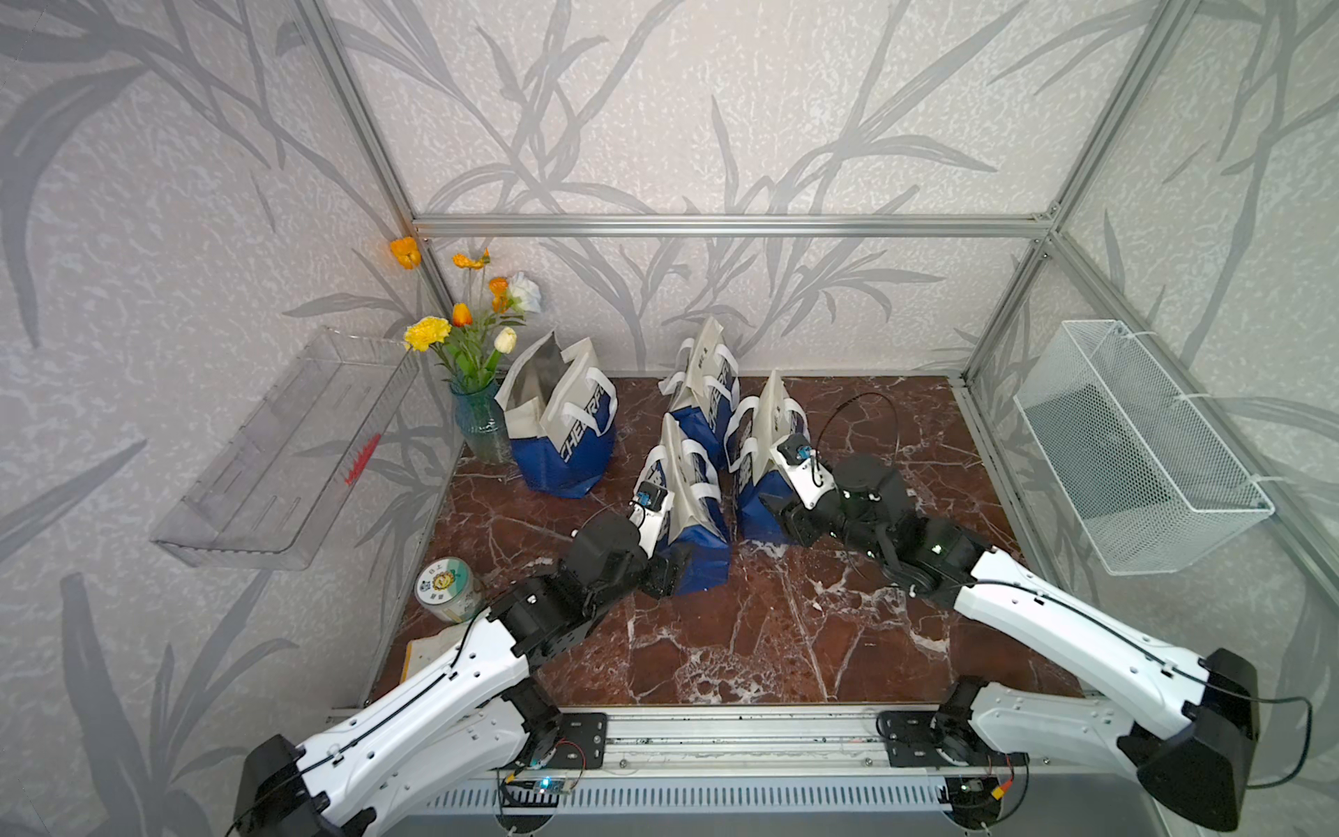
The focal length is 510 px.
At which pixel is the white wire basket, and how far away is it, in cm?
(1169, 503), 60.9 cm
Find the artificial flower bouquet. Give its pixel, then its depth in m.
(469, 346), 0.932 m
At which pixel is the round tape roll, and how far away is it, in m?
(447, 588), 0.815 m
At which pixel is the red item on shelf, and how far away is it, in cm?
(361, 461), 68.4 cm
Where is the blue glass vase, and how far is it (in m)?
(480, 418), 0.989 m
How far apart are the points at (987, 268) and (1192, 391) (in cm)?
46.1
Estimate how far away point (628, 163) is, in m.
0.898
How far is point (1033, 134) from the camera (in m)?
0.862
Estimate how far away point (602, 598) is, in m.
0.585
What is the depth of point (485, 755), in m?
0.584
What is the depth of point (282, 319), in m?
0.696
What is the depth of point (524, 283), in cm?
100.8
